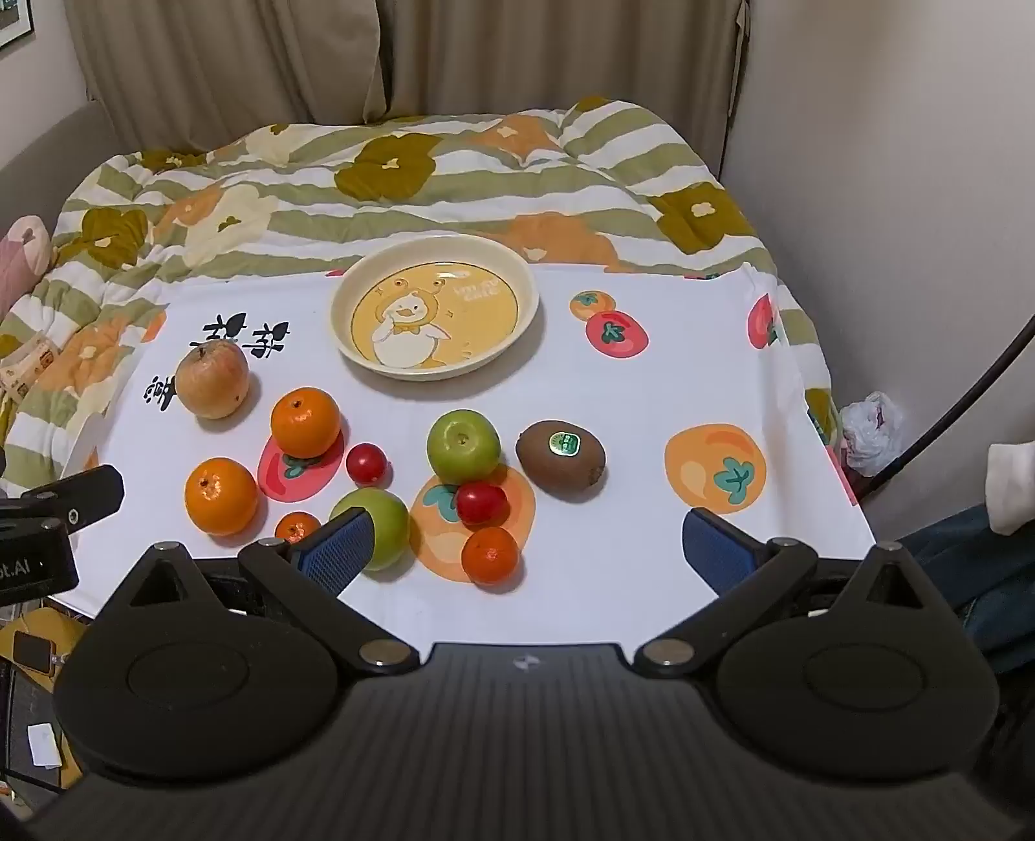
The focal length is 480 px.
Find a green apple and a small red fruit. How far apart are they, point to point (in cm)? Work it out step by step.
Green apple: pixel (461, 439), depth ~ 32.7 cm
Small red fruit: pixel (483, 503), depth ~ 32.0 cm
Difference in the image plane ~ 4.6 cm
Depth difference = 32.7 - 32.0 = 0.7 cm
Straight-line distance = sqrt(difference in the image plane**2 + depth difference**2) = sqrt(4.6**2 + 0.7**2) = 4.7 cm
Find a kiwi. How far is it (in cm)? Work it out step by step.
Location: (562, 457)
Opposite edges: (516, 443), (603, 472)
Span in the image = sqrt((603 - 516)**2 + (472 - 443)**2) = 92 px
Physical span ~ 6.5 cm
Depth = focal length * physical span / span in the image = 480 * 6.5 / 92 = 33.9 cm
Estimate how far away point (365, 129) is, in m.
1.08
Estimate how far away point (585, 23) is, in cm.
105.3
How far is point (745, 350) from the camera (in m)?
0.44
